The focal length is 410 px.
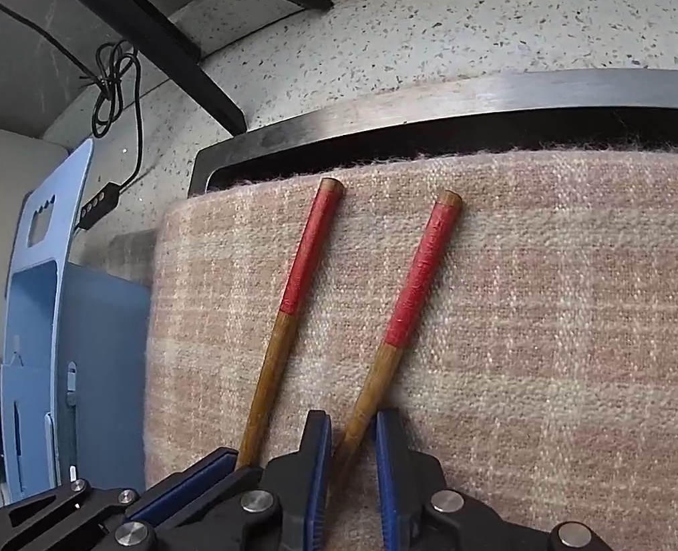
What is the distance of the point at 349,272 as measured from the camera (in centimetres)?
13.0

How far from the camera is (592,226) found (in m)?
0.092

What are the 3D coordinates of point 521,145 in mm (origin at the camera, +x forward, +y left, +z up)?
(149, -72, 54)

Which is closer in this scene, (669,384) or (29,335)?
(669,384)

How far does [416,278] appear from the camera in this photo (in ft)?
0.376

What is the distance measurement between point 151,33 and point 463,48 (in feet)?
0.517

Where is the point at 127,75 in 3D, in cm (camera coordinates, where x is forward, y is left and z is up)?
(30.8, 19.1, 18.5)

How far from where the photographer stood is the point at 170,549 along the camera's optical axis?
0.210ft

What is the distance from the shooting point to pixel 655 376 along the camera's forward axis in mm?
77

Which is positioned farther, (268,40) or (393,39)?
(268,40)

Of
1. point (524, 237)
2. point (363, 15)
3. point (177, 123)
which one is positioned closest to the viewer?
point (524, 237)

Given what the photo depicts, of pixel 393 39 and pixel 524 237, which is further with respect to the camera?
pixel 393 39

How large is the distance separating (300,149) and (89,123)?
1.121ft

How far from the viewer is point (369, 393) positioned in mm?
116

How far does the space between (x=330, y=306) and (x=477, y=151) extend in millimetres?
90

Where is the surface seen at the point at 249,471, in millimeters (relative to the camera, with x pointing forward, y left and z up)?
(127, 31, -66)

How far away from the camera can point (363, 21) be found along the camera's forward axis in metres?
0.205

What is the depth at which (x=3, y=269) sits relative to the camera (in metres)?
0.381

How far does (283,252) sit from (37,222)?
21.8 centimetres

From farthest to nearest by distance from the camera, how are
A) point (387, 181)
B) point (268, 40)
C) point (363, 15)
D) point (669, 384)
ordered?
point (268, 40)
point (363, 15)
point (387, 181)
point (669, 384)

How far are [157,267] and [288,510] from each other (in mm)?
153

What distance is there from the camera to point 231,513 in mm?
72

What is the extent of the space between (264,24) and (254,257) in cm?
19.9
